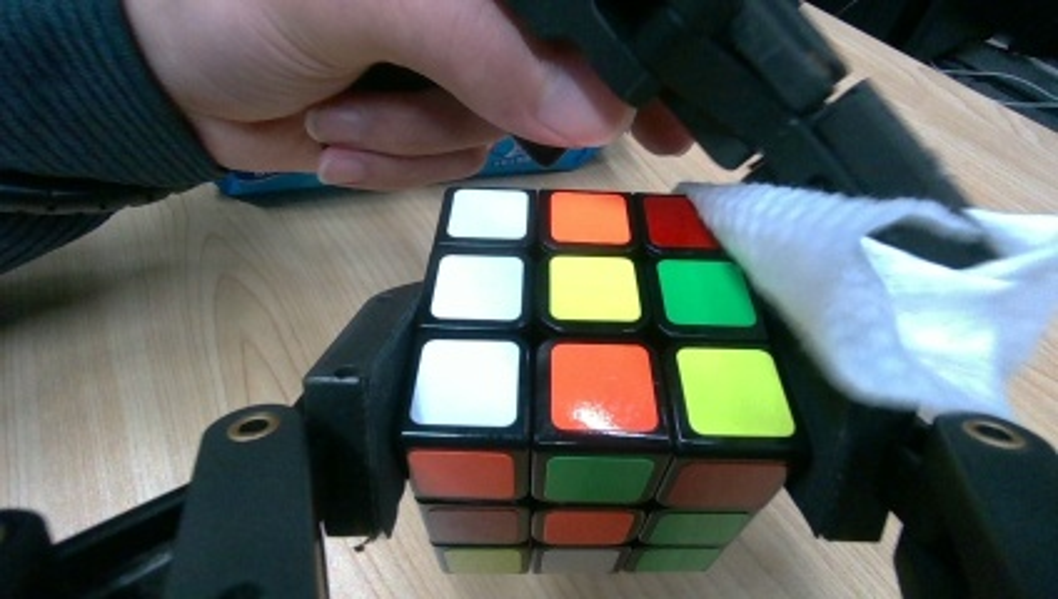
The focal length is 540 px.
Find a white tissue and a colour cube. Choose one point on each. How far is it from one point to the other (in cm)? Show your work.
White tissue: at (919, 330), depth ≈ 8.6 cm
Colour cube: at (600, 438), depth ≈ 7.3 cm
Gap across the image ≈ 5.4 cm
Depth gap = 8.6 - 7.3 = 1.3 cm
Total distance = √(gap across the image² + depth gap²) = √(5.4² + 1.3²) = 5.6 cm
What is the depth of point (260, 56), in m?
0.108
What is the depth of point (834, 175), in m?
0.087
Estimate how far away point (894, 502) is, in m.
0.069
